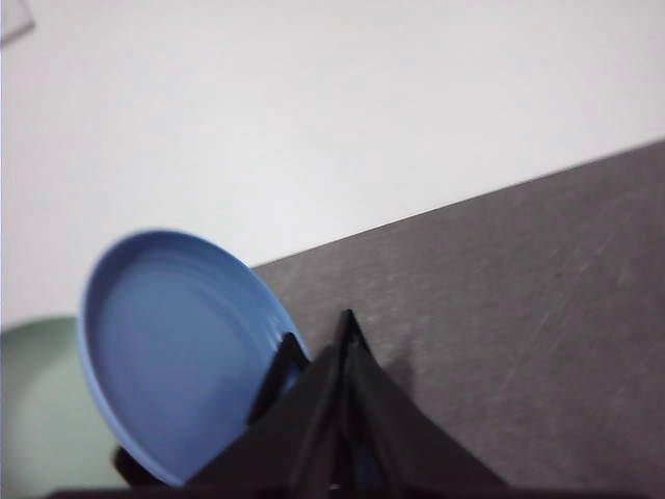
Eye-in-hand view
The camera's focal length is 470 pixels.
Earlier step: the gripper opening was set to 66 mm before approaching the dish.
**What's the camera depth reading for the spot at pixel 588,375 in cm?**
Approx. 32cm

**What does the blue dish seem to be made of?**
Plastic, by the look of it.

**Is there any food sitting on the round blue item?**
No, it's empty.

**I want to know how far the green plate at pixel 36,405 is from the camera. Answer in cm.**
Approx. 37cm

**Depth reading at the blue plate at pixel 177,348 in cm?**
Approx. 33cm

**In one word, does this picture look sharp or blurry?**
Blurry

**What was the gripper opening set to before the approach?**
The gripper opening was set to 66 mm.

